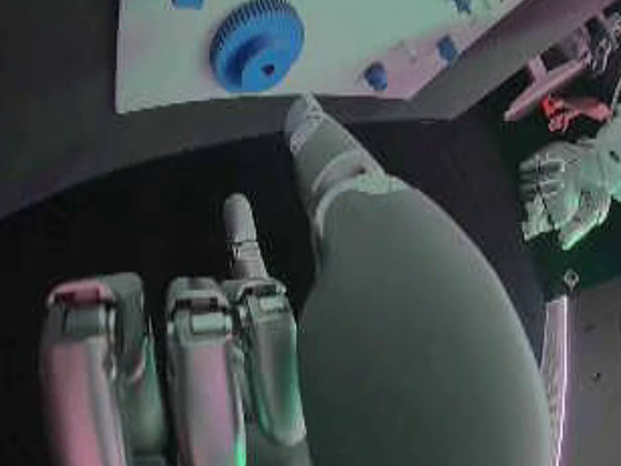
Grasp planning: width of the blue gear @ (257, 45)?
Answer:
Somewhere near 5.5 cm.
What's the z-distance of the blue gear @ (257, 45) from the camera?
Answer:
About 13.4 cm.
